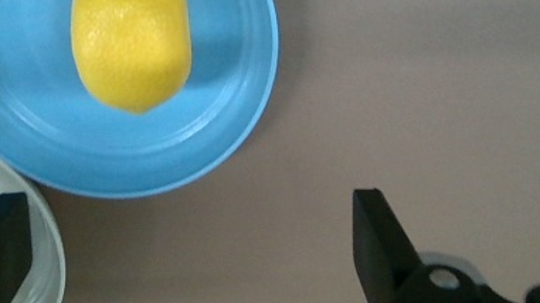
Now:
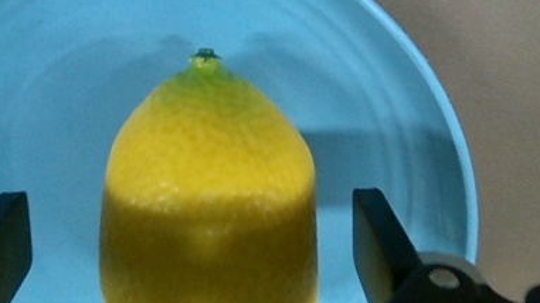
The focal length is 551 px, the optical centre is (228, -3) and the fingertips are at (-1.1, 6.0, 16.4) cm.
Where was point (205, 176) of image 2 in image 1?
out of view
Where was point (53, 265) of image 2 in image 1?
[55, 86]
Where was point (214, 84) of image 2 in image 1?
out of view
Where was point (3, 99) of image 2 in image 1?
out of view
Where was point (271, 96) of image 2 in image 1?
out of view
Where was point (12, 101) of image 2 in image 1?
out of view
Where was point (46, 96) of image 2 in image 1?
out of view
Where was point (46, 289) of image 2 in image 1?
[52, 99]
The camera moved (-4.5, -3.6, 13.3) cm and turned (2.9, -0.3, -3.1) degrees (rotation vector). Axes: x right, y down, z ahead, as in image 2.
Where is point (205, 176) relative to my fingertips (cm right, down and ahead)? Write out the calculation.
Same point in image 1: out of view, so can't triangulate
Depth by eye ≈ 13.0 cm
Right of the camera = (x - centre x) * depth / focal length = (205 - 228) * 13.0 / 551 = -0.5 cm
Down from the camera = (y - centre y) * depth / focal length = (176 - (-3)) * 13.0 / 551 = 4.2 cm
Offset = (right, down, depth) - fingertips = (-0.5, 4.2, 13.0) - (-1.1, 6.0, 16.4) = (0.6, -1.8, -3.4) cm
Between the fingers? no
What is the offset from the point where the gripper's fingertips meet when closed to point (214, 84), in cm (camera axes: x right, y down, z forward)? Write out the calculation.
Same point in image 1: out of view, so can't triangulate
Depth by eye ≈ 14.8 cm
Right of the camera = (x - centre x) * depth / focal length = (214 - 228) * 14.8 / 551 = -0.4 cm
Down from the camera = (y - centre y) * depth / focal length = (84 - (-3)) * 14.8 / 551 = 2.3 cm
Offset = (right, down, depth) - fingertips = (-0.4, 2.3, 14.8) - (-1.1, 6.0, 16.4) = (0.7, -3.7, -1.6) cm
Between the fingers? no
